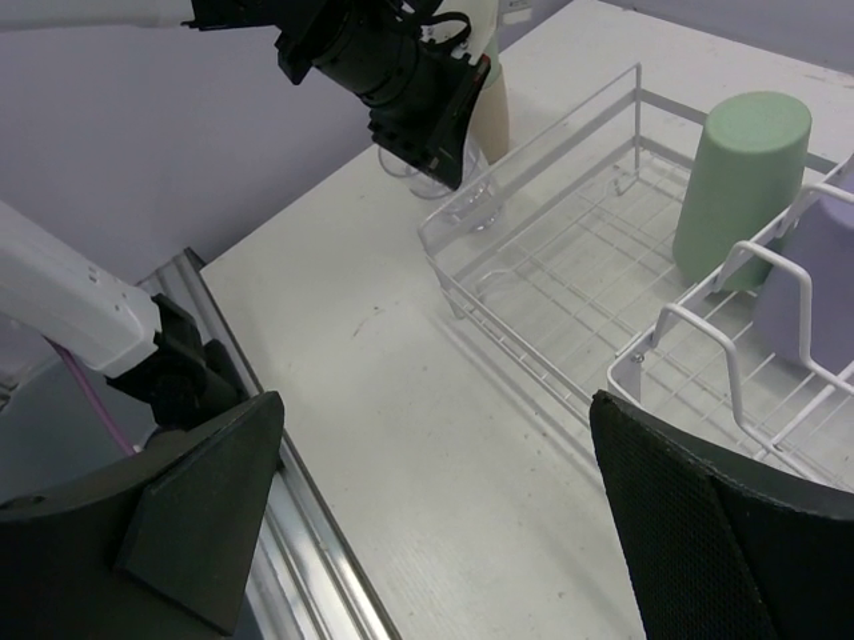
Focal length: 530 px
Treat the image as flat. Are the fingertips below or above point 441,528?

above

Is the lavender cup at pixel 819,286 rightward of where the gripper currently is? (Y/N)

Y

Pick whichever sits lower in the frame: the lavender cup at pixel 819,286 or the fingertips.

the fingertips

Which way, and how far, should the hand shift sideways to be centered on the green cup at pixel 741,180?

right 7.9 in

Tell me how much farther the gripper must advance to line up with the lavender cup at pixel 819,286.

5.6 in

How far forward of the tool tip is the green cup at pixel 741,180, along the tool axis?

8.4 in

